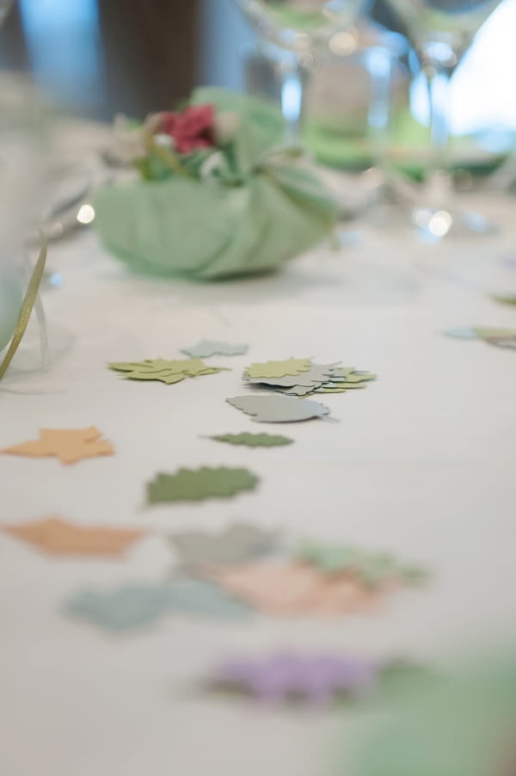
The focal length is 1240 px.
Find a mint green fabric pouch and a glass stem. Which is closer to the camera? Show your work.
Mint green fabric pouch: at (221, 205), depth ≈ 61.1 cm
Glass stem: at (439, 132), depth ≈ 78.7 cm
Compare the depths: 61.1 < 78.7
Closer to the camera: mint green fabric pouch
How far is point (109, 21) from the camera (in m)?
1.091
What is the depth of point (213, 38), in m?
1.176
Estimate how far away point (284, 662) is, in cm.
37.3
